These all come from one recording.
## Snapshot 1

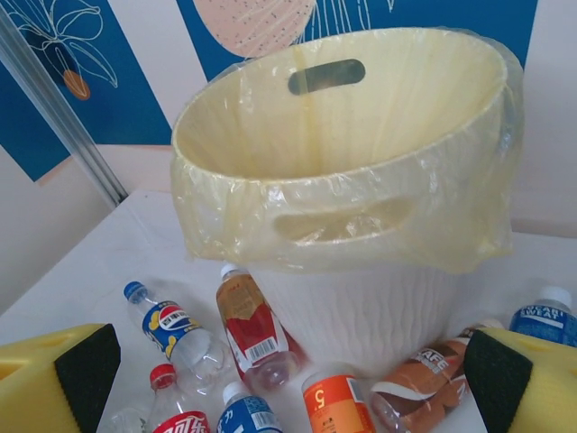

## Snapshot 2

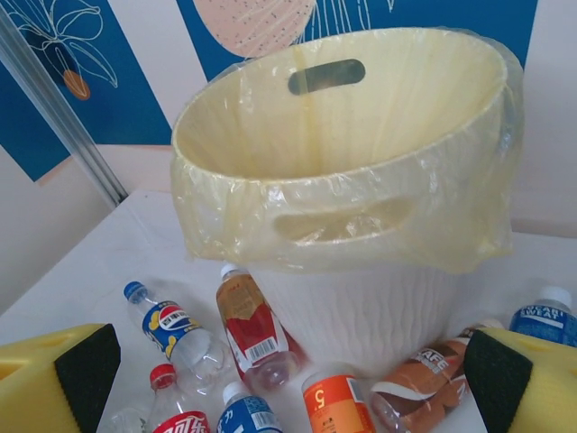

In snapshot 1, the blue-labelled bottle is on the left.
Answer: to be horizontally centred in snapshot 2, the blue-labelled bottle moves right.
